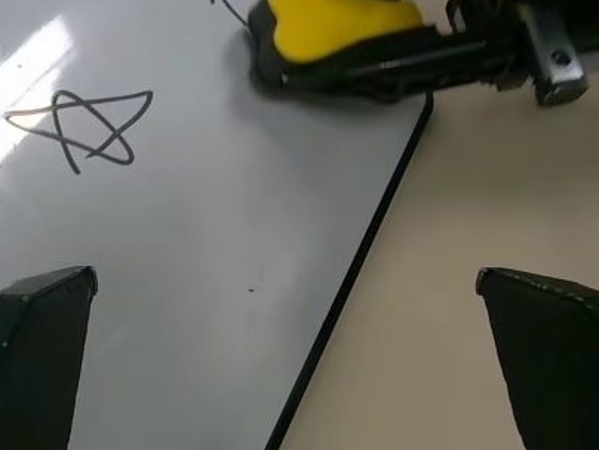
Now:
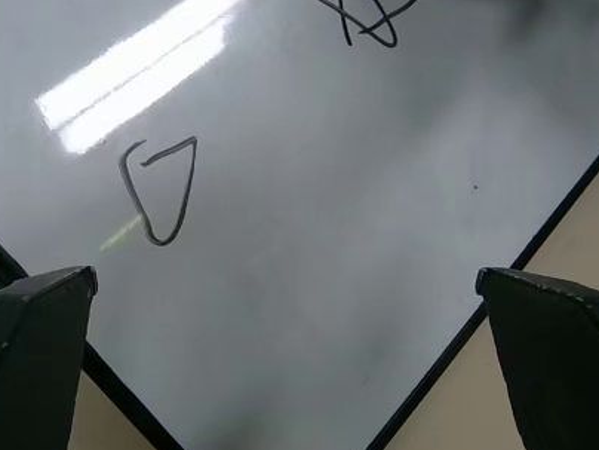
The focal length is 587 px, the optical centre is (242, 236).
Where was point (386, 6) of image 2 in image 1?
[114, 121]
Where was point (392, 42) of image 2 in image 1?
[127, 158]
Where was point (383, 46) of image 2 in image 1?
[117, 165]
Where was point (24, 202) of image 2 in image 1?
out of view
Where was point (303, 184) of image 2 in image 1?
hidden
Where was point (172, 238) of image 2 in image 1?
out of view
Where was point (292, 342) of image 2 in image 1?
out of view
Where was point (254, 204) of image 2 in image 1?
out of view
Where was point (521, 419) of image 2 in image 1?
on the gripper
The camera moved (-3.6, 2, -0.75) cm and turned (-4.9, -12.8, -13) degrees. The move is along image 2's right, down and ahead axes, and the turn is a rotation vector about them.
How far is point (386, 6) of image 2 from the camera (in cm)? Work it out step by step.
Match in image 1: (114, 121)
Lens distortion: small
With the camera's turn undone = (114, 121) rotated by (4.9, 12.8, 13) degrees = (280, 59)
Shift in x = 280 - 386 = -106 px
Pixels from centre = 280 - 242 = 38 px
Depth = (focal length * move right - pixels from centre * move ahead) / shift = (587 * (-3.6) - 38 * (-0.75)) / (-106) = (-2113.2 - (-28.5)) / (-106) = -2084.7 / (-106) = 19.7 cm
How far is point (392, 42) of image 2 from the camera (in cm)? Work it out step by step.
Match in image 1: (127, 158)
Lens distortion: small
With the camera's turn undone = (127, 158) rotated by (4.9, 12.8, 13) degrees = (284, 99)
Shift in x = 284 - 392 = -108 px
Pixels from centre = 284 - 242 = 42 px
Depth = (focal length * move right - pixels from centre * move ahead) / shift = (587 * (-3.6) - 42 * (-0.75)) / (-108) = (-2113.2 - (-31.5)) / (-108) = -2081.7 / (-108) = 19.3 cm
